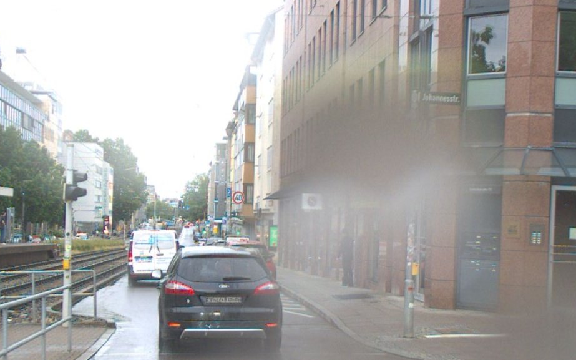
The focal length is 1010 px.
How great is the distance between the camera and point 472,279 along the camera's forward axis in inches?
824

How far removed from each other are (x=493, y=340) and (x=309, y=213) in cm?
2948

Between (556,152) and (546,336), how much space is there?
5156mm

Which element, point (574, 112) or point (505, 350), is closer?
point (505, 350)

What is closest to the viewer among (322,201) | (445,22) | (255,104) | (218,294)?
(218,294)

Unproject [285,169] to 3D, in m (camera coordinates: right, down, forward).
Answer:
(-0.15, -0.58, 57.07)

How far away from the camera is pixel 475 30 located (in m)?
23.6

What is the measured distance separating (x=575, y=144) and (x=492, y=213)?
81.3 inches

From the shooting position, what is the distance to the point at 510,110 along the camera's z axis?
20508 mm

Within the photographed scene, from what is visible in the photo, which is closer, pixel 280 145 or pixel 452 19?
pixel 452 19

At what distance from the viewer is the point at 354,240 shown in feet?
102

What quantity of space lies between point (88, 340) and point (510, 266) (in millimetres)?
8912

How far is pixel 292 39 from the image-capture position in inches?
2170

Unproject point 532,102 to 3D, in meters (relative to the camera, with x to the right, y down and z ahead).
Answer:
(4.83, -1.44, 20.12)

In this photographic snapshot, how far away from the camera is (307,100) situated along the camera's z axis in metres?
46.6

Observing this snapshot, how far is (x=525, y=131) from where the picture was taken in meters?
20.1

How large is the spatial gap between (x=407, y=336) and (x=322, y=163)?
24.2m

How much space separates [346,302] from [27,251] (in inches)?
1431

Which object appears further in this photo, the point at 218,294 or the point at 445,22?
the point at 445,22

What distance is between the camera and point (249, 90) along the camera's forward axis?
80405 mm

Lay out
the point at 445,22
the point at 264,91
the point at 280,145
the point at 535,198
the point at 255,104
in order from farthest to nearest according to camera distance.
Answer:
the point at 255,104 → the point at 264,91 → the point at 280,145 → the point at 445,22 → the point at 535,198

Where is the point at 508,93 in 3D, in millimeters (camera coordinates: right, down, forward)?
(4410, -1650, 20443)

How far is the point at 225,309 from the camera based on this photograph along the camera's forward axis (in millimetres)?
13547
